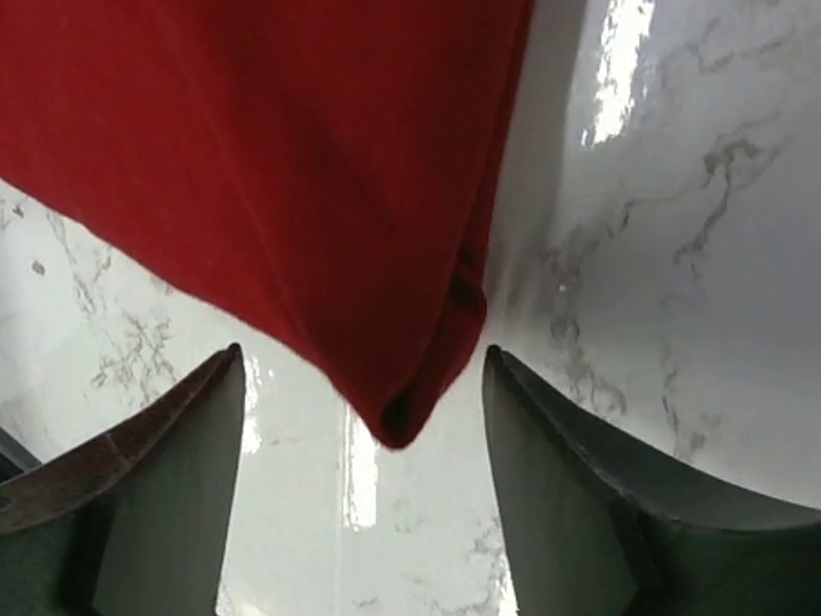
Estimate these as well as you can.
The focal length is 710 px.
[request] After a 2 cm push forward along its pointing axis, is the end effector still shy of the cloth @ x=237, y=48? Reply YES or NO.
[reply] YES
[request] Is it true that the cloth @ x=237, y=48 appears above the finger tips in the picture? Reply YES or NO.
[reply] YES
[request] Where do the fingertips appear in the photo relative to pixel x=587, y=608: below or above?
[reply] above
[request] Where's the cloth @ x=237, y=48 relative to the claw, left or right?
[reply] left
